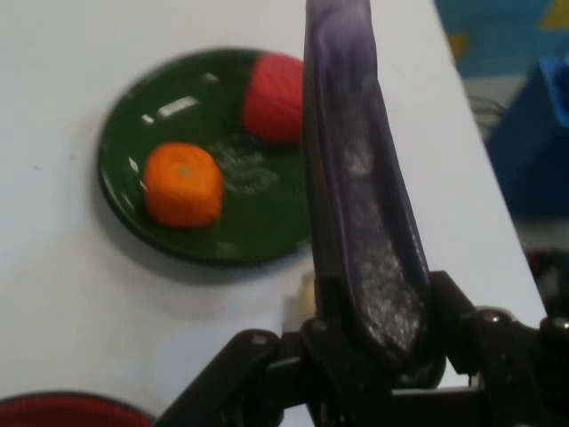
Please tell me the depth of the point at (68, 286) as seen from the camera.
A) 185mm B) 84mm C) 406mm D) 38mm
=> C) 406mm
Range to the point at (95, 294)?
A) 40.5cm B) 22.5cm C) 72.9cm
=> A) 40.5cm
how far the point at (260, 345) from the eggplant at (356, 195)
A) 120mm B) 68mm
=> B) 68mm
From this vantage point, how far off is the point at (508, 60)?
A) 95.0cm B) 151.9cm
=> B) 151.9cm
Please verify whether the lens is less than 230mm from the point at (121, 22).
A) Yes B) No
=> B) No
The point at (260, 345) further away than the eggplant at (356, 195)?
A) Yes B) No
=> B) No
